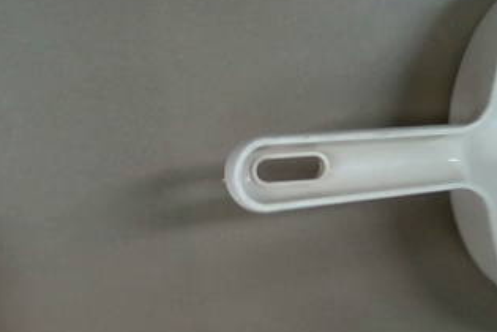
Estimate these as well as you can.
How far back from the lens is the dustpan handle?
(1) 43 cm (2) 26 cm (3) 115 cm (4) 71 cm
2
Find the true width of the dustpan handle.
(1) 30 cm (2) 3 cm (3) 7 cm (4) 14 cm
2
